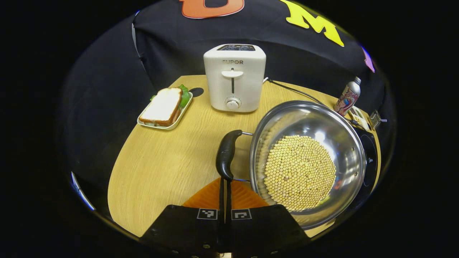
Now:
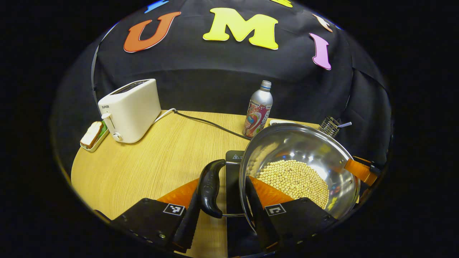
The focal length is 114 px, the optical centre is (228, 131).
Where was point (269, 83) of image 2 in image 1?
[358, 81]
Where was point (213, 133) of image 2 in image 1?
hidden
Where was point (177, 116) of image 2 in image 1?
[275, 85]
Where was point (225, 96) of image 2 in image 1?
[307, 74]
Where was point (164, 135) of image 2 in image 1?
hidden
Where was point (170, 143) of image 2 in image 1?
hidden
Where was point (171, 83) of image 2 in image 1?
hidden
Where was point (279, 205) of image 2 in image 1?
on the gripper
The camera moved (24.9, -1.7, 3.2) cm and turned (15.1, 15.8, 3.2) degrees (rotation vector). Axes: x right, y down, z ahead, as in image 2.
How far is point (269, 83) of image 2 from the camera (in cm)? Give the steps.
Match in image 1: (358, 81)
Lens distortion: too large to triangulate
Depth by eye ≈ 24.5 cm
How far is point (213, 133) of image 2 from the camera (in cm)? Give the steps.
Match in image 1: hidden, so can't triangulate
Depth by eye ≈ 34.3 cm
